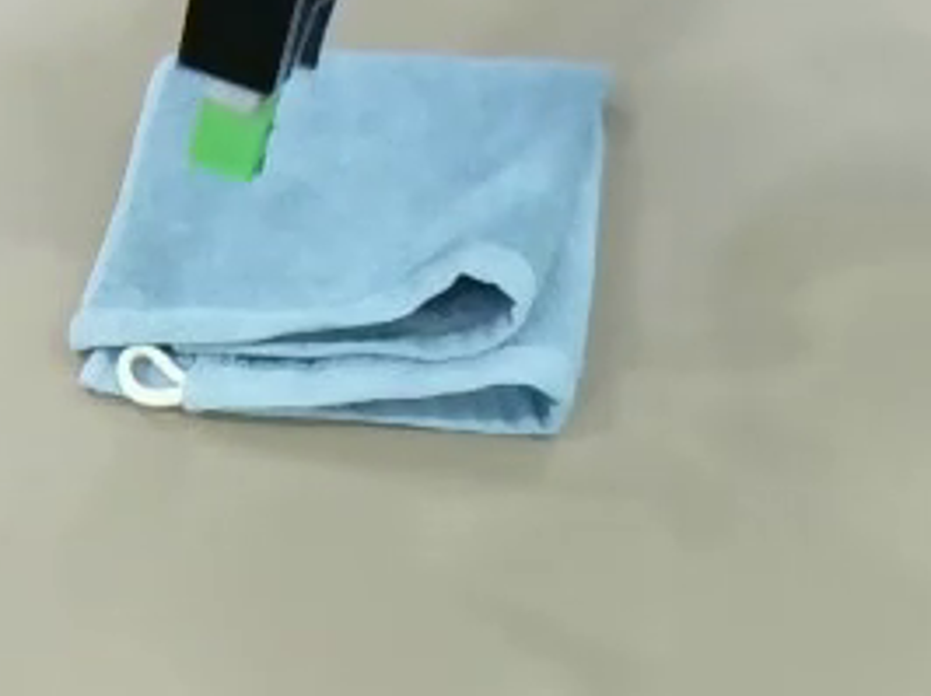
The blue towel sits 487 mm from the camera.
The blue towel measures 197 mm across.
